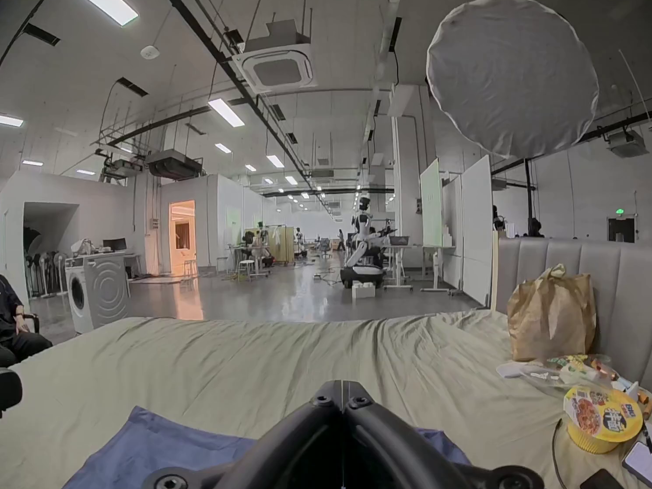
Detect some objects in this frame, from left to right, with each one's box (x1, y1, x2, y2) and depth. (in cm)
white ceiling air conditioner: [144, 150, 206, 180], 522.9 cm
white ceiling air conditioner: [311, 168, 334, 181], 733.5 cm
white partition board: [420, 159, 443, 247], 396.0 cm
white partition board: [461, 155, 492, 305], 268.6 cm

